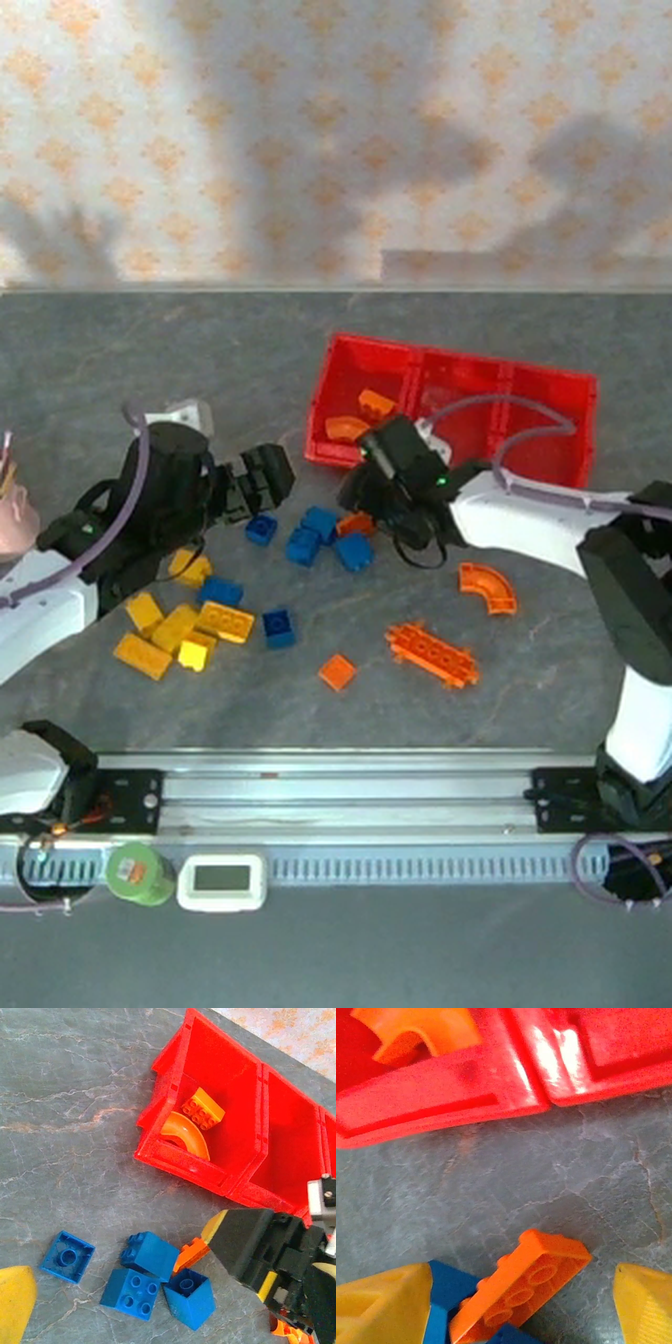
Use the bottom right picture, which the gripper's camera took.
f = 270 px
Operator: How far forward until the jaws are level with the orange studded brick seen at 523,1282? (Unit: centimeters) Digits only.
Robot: 1.1
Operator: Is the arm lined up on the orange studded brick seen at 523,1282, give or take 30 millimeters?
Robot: Yes
